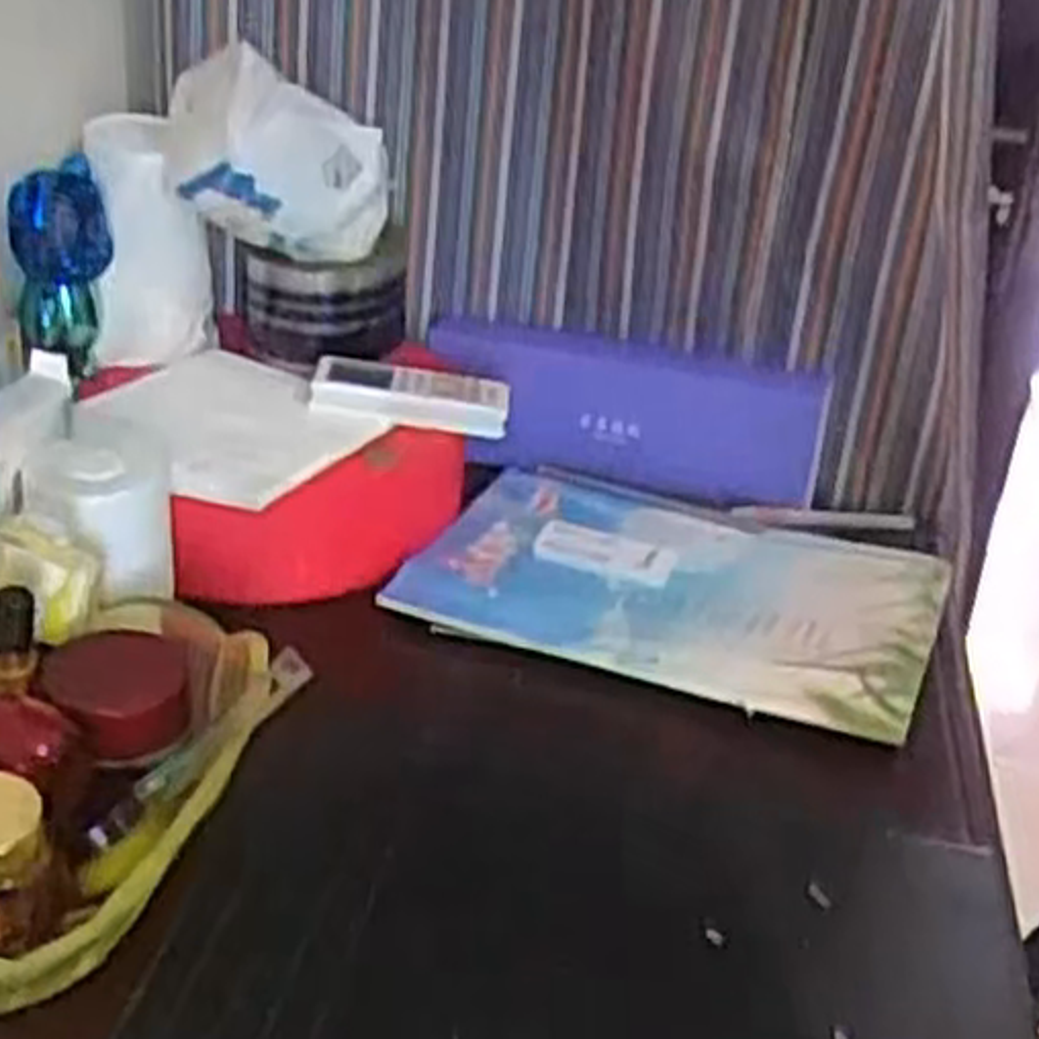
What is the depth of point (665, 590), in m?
0.88
